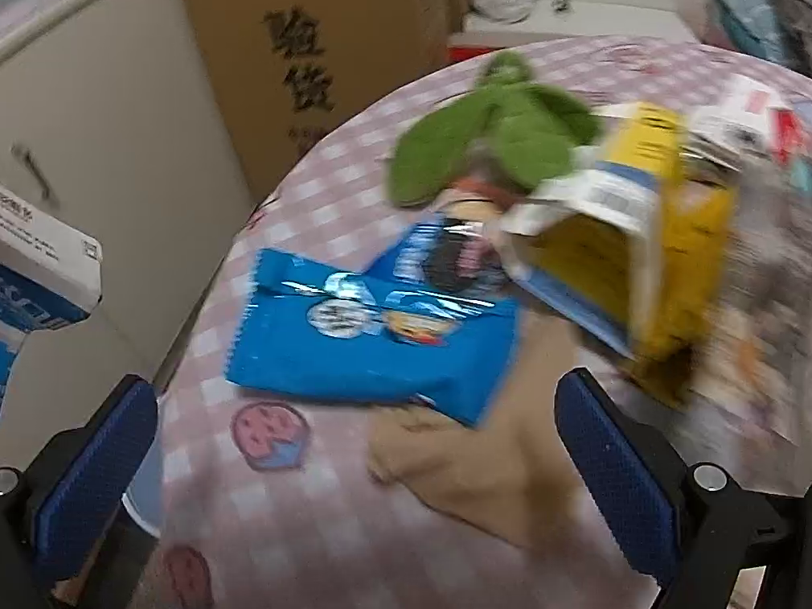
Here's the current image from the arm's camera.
How long is the small blue wrapper located at (320,334)? Give it in centimetres.
9.3 cm end to end.

Estimate how far from the lens the small blue wrapper located at (320,334) is. Give it in centimetres.
Maybe 16.9 cm.

